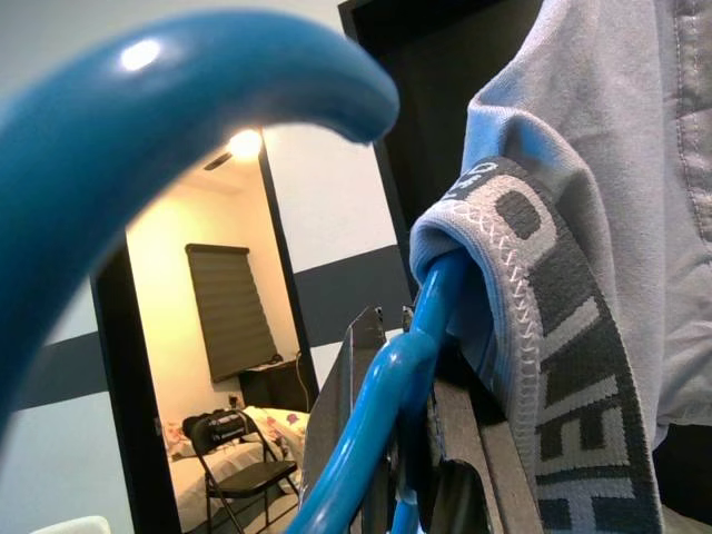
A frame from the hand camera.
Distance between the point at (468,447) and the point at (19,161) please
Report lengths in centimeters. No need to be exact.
7
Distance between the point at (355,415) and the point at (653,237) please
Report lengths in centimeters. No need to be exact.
12
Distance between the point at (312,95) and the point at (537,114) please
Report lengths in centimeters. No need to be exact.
7
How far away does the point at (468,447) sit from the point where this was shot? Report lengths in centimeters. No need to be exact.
6
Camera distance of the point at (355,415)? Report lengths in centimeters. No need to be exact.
6
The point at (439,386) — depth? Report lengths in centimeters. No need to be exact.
7
